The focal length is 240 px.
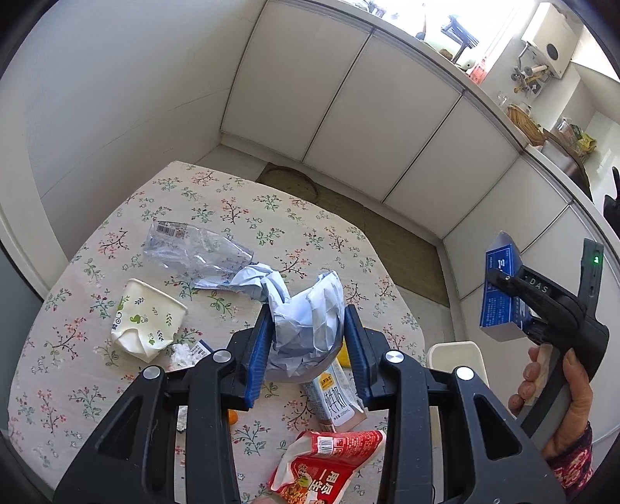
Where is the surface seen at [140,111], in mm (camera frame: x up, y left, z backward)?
(332, 397, -381)

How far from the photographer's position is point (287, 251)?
398mm

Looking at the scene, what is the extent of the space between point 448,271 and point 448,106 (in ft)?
2.528

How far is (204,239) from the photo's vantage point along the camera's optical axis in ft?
0.985

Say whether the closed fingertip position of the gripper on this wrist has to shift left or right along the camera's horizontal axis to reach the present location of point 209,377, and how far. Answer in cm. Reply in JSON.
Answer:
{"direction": "left", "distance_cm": 3.2}

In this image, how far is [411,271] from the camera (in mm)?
981

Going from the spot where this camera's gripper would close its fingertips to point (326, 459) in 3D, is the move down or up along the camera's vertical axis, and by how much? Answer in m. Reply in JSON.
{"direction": "down", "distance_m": 0.177}

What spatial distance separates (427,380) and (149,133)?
70.5 cm

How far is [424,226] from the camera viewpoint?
3.631 feet

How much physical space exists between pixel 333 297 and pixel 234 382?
6.3 centimetres

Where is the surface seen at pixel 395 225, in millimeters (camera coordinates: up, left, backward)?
(140, -431, -1149)

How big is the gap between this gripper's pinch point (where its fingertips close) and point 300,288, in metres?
0.239

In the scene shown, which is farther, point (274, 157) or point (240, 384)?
point (274, 157)

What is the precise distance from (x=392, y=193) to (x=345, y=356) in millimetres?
870

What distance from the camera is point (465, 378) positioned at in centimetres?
5.7

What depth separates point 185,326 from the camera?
26.4cm

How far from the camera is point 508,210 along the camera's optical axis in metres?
0.734

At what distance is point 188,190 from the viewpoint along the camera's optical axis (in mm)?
390

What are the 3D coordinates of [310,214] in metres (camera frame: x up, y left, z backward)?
(0.078, -0.003, -0.478)

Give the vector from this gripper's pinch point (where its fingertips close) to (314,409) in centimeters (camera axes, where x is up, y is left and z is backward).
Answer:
(-15.6, -0.6, -11.9)

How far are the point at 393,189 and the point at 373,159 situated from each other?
173 millimetres

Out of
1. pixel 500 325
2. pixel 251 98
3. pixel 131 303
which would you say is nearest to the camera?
pixel 500 325

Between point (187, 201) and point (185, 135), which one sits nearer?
point (187, 201)

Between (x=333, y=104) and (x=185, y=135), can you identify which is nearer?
(x=185, y=135)

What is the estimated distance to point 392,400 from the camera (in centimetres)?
6.2

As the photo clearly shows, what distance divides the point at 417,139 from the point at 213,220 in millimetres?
833

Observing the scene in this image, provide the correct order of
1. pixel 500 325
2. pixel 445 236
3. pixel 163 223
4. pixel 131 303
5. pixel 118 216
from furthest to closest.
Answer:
pixel 445 236 → pixel 118 216 → pixel 163 223 → pixel 131 303 → pixel 500 325
